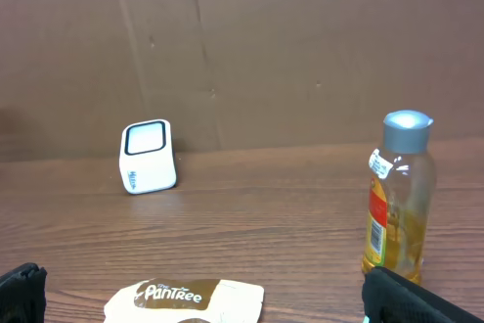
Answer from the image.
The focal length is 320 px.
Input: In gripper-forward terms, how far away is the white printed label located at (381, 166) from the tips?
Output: Approx. 156 millimeters
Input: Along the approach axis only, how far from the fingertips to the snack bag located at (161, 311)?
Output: Approx. 122 millimeters
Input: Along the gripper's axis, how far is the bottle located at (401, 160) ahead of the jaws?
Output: Approx. 150 millimeters
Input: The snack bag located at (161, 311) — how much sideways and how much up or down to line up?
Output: 44 millimeters left; 155 millimeters down
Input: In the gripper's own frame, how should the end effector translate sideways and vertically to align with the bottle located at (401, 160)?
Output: 143 millimeters right; 25 millimeters down
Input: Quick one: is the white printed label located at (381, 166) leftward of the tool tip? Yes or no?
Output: No
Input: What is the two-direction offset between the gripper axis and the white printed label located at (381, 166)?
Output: 133 millimeters right; 34 millimeters down
